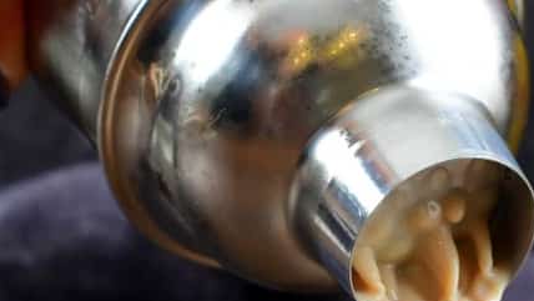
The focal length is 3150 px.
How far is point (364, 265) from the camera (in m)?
0.551
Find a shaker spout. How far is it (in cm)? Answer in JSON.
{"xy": [406, 172], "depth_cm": 53.4}
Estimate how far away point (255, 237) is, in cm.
57.1
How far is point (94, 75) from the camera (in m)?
0.581
